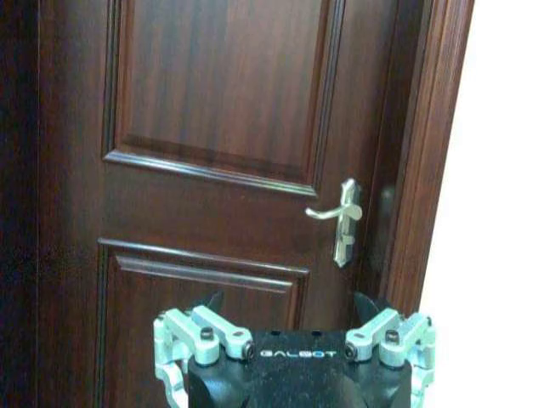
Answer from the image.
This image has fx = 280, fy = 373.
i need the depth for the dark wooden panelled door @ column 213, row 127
It's about 585 mm away.
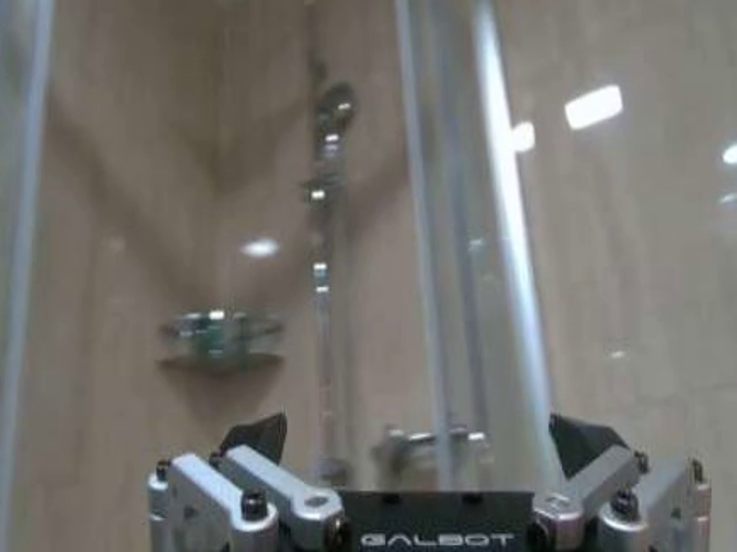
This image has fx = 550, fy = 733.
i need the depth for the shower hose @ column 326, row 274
It's about 1426 mm away.
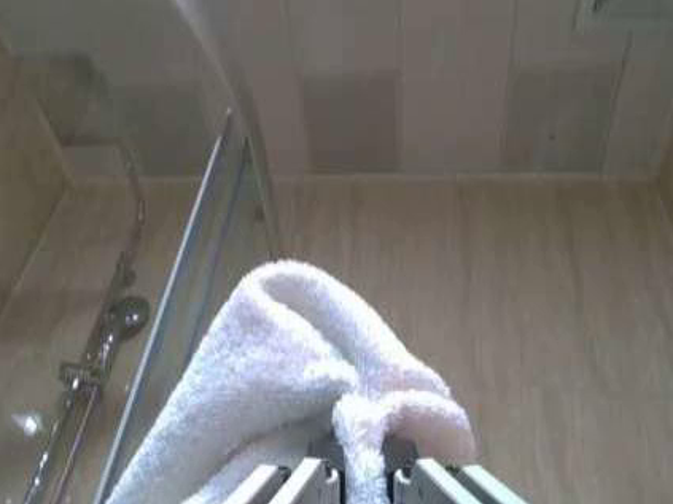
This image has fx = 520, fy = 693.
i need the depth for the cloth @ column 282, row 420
It's about 233 mm away.
